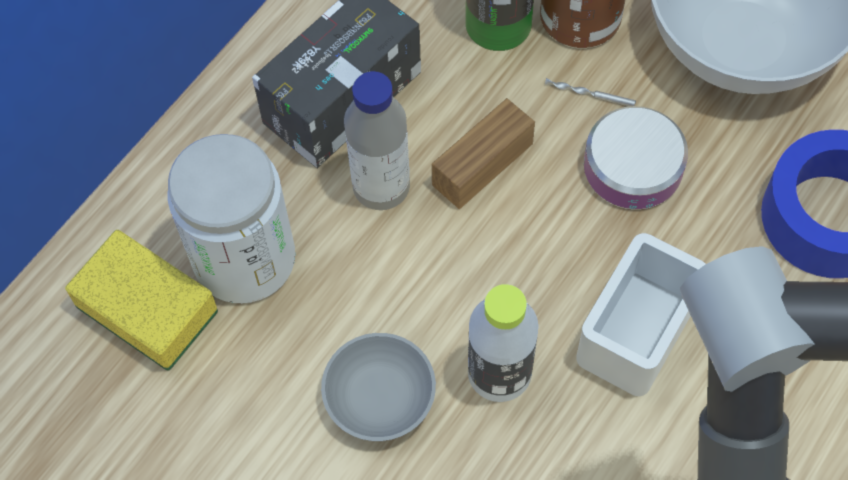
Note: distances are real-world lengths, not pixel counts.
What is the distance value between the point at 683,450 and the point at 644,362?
0.087 m

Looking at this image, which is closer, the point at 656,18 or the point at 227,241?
the point at 227,241

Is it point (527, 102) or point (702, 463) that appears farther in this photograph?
point (527, 102)

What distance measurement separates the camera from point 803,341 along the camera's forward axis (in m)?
0.803

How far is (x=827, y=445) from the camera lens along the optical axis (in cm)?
113.1

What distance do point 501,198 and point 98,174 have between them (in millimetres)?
560

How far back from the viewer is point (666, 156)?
3.954 feet

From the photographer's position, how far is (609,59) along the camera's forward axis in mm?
1289

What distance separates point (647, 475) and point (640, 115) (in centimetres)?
30.5

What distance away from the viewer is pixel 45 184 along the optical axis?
4.955ft

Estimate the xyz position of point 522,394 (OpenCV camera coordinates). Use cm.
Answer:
(7.8, 12.3, 115.4)

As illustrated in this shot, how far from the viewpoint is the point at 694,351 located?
1.167 m

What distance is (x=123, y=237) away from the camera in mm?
1176

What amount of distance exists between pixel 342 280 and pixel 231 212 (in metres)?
0.159

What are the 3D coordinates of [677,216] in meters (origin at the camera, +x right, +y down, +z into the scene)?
(0.214, -0.020, 1.220)

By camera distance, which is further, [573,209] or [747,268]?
[573,209]

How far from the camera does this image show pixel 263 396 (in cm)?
115.7
